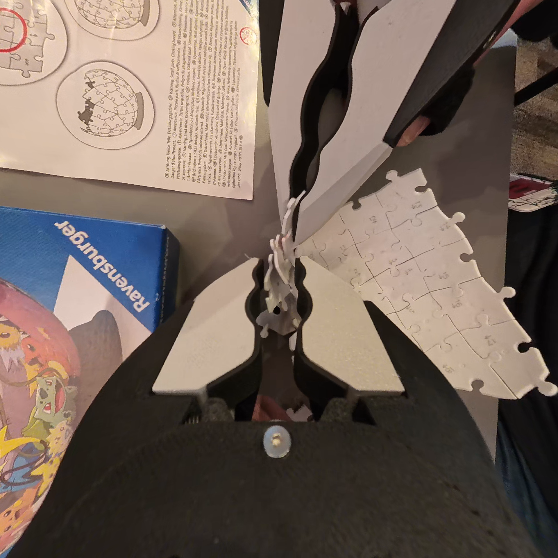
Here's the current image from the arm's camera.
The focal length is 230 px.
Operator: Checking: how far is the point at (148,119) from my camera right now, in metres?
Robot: 0.143
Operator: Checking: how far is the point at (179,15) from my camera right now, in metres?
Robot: 0.148
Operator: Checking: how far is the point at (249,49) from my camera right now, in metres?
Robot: 0.159
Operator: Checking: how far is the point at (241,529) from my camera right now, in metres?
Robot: 0.038
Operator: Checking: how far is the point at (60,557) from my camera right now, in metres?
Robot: 0.036
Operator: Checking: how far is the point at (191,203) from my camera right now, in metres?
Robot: 0.150
